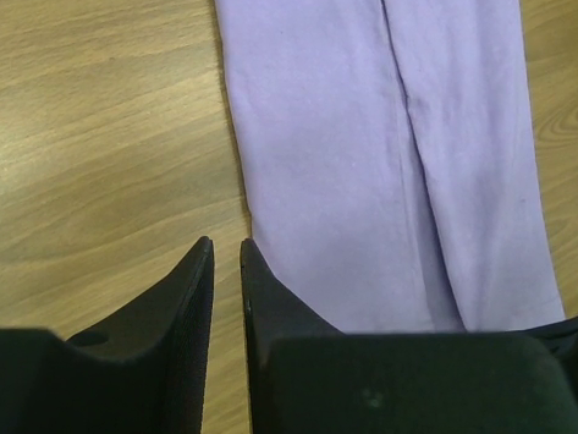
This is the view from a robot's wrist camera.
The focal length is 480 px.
Right or left: which way to slide the gripper toward the lavender cloth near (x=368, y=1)?
Answer:
Going by the photo, right.
